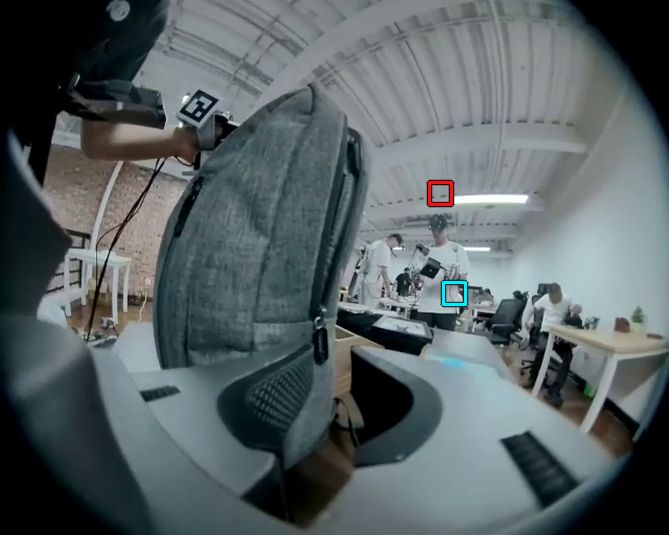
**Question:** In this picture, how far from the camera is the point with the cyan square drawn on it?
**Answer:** Somewhere near 115 cm.

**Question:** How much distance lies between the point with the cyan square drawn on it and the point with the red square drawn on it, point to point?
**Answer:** ~265 cm

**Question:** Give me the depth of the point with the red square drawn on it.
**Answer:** Close to 274 cm.

